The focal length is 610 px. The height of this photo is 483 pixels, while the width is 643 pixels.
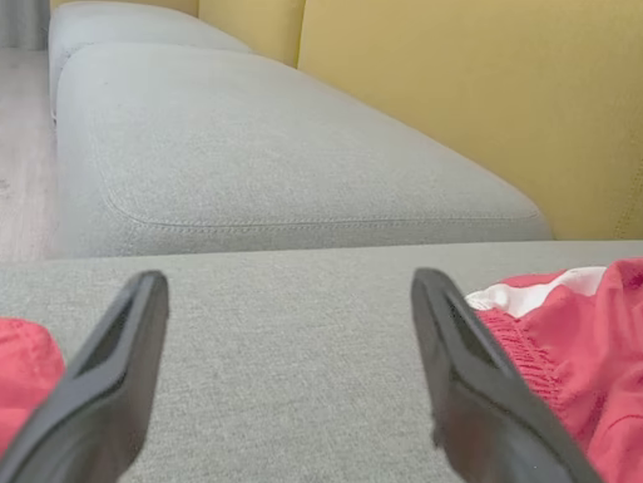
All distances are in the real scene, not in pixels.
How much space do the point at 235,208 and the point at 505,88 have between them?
503mm

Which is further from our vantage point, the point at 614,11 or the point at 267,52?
the point at 267,52

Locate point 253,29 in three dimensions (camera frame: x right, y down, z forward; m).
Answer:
(-0.210, -0.657, 1.890)

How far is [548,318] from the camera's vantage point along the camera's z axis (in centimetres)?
31.8

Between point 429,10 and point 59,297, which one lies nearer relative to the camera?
point 59,297

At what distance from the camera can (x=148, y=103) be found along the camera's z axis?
860 mm

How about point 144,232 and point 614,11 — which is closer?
point 144,232

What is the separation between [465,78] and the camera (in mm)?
993

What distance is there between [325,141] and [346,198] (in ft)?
0.47

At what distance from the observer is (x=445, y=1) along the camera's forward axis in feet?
3.43

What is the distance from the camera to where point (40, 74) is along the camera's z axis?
262.7 centimetres

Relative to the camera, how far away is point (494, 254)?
19.68 inches

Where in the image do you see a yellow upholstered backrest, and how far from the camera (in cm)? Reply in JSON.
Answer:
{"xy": [564, 68], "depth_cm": 80.9}

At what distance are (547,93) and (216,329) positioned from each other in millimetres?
668

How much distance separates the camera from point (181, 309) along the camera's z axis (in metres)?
0.34

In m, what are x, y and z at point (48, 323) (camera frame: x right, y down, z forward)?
(-0.143, 0.043, 0.312)

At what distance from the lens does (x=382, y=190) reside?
691 millimetres

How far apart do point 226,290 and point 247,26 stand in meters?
1.73
